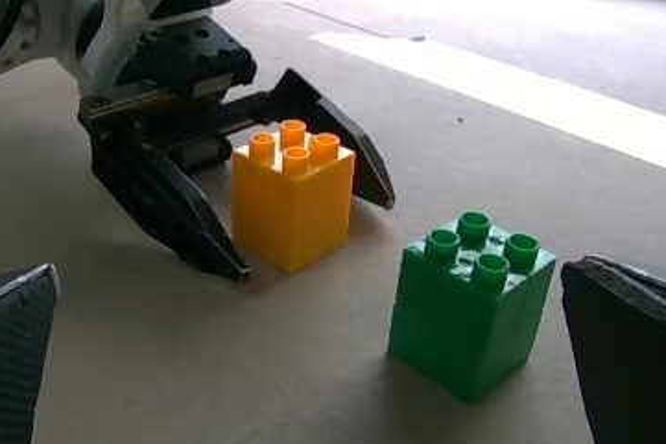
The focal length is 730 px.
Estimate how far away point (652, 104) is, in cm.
39.3
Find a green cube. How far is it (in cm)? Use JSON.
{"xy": [475, 279], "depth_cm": 19.4}
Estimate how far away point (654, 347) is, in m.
0.076
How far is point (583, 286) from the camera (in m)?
0.093
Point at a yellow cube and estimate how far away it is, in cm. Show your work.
Position in the image: (290, 186)
Edges: (293, 120), (293, 271)
Apparent size = 271 - 120 = 151 px
Real size ~ 5.5 cm
Distance = focal length * real size / apparent size = 730 * 5.5 / 151 = 26.6 cm
